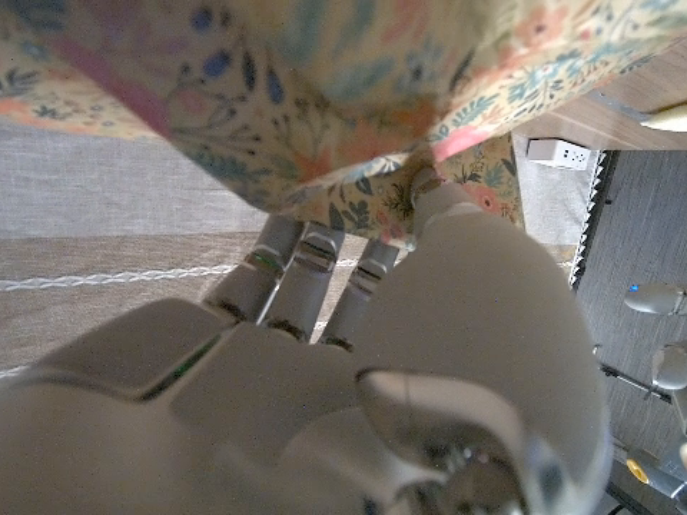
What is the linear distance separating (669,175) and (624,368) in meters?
0.94

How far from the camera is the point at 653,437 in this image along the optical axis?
1385 millimetres

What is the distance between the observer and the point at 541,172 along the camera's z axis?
29.98 inches

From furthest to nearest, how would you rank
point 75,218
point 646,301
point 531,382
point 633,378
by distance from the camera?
point 633,378
point 75,218
point 646,301
point 531,382

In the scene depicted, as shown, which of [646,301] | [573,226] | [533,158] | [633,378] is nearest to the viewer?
[646,301]

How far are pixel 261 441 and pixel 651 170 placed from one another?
2.18 meters

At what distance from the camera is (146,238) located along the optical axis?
472mm

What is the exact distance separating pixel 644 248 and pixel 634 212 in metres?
0.19

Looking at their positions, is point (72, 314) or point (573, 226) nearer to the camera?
point (72, 314)

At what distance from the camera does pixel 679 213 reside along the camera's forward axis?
1.35 meters

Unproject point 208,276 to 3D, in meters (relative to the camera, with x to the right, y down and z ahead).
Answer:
(-0.199, 0.028, 0.508)

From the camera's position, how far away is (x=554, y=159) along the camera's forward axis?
681 millimetres

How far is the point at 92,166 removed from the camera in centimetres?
43.5

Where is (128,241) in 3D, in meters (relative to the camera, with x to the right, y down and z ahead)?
(-0.283, -0.019, 0.465)

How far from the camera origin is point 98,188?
0.44 meters

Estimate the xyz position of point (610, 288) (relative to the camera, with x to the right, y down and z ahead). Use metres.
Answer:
(1.478, 0.156, 1.587)

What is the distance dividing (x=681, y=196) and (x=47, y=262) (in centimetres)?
219.9

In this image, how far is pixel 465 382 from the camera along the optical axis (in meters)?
0.05

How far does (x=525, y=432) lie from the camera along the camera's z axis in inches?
1.67

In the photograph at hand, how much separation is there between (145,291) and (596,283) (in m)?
2.09

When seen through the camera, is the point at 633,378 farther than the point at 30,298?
Yes

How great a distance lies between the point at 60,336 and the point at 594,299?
2176mm

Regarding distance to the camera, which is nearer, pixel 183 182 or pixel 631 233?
pixel 183 182
